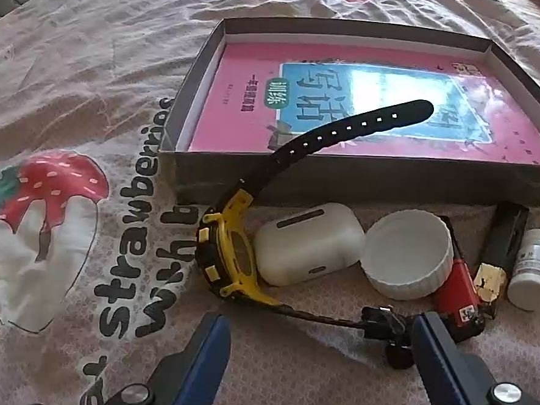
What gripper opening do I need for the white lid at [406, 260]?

4.8 centimetres

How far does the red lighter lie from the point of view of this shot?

18.1 centimetres

